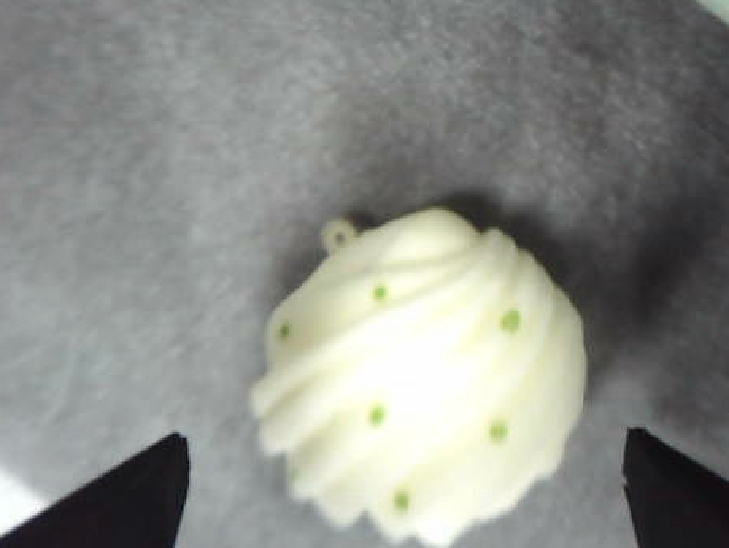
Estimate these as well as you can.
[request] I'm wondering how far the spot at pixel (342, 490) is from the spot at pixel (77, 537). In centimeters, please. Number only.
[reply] 4.1
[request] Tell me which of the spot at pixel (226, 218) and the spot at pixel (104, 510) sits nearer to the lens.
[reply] spot at pixel (104, 510)
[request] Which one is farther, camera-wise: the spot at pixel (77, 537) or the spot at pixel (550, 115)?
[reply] spot at pixel (550, 115)
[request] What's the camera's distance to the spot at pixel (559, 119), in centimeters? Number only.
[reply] 12.7
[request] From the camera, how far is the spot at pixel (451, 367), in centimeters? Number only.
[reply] 10.9
